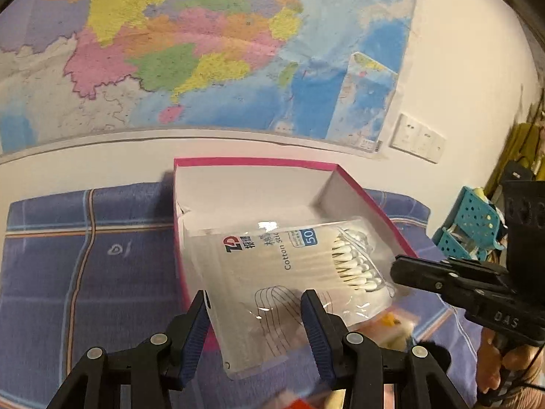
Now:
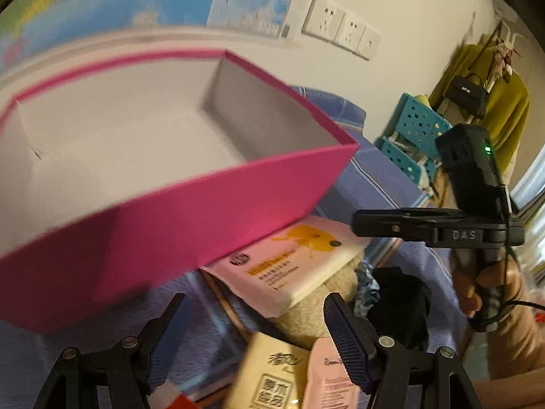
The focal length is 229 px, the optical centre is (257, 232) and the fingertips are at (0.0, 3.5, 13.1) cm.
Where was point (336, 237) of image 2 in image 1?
[397, 317]
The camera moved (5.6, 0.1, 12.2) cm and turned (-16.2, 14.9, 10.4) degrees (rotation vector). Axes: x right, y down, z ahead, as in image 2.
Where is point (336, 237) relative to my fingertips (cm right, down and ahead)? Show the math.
Same point in image 1: (397, 317)
Lens distortion: too large to triangulate
Depth by eye ≈ 21.1 cm
Right of the camera ≈ 7.6 cm
Down from the camera ≈ 0.4 cm
From the fingertips = (right, down, depth) − fingertips = (7.6, 0.4, 21.1) − (0.0, 3.5, 13.1) = (7.6, -3.1, 8.0) cm
Is that point where the fingertips would close? no
